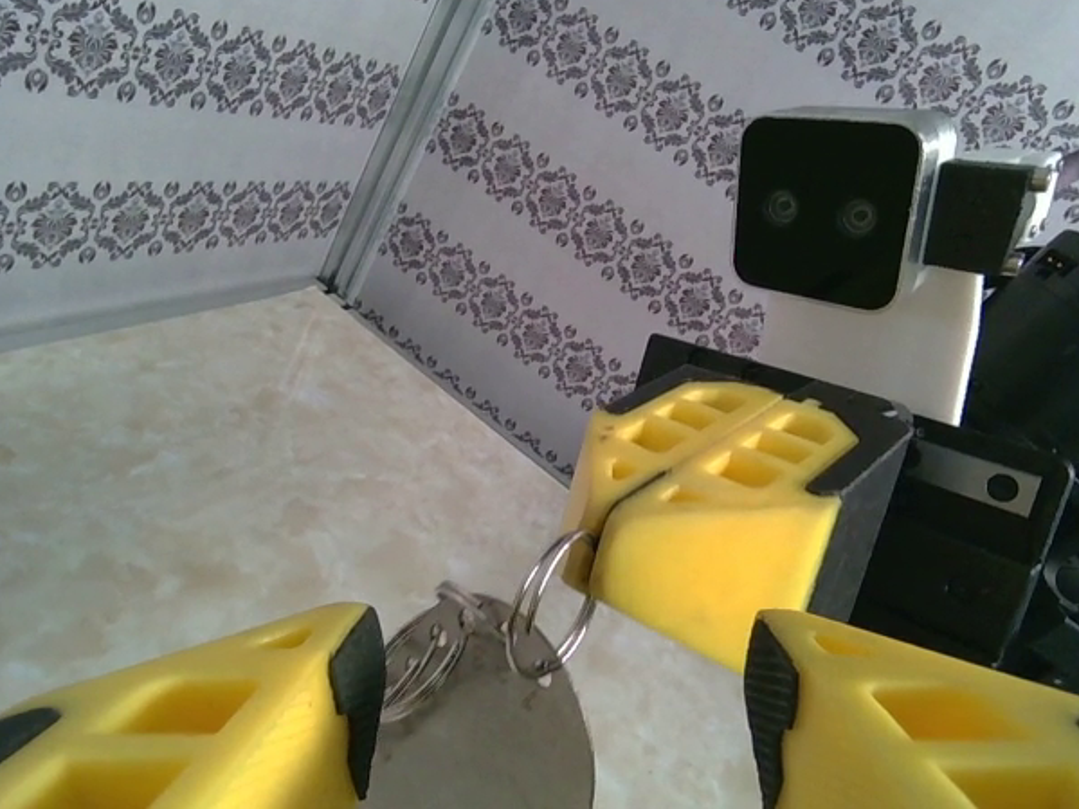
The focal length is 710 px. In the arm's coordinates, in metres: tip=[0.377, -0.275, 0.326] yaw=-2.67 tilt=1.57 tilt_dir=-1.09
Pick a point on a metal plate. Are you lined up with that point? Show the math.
Metal plate: pixel (496, 741)
Spot straight below the gripper: (500, 723)
Offset right in the image ≈ 0.001 m
Offset up in the image ≈ 0.000 m
Image right, in the arm's axes = (cos(yaw), sin(yaw)) = (cos(-2.67), sin(-2.67)) = (-0.891, -0.454)
Image up, in the arm's axes = (-sin(yaw), cos(yaw)) = (0.454, -0.891)
Move = offset right × image right + offset up × image up = 0.001 × (-0.891, -0.454) + 0.000 × (0.454, -0.891) = (-0.001, 0.000) m
Target = tip + move = (0.377, -0.275) + (-0.001, 0.000) = (0.376, -0.275) m
Length of the move = √((-0.001)² + 0.000²) = 0.001 m
Lined up (within 0.02 m)? 0.001 < 0.02, so yes
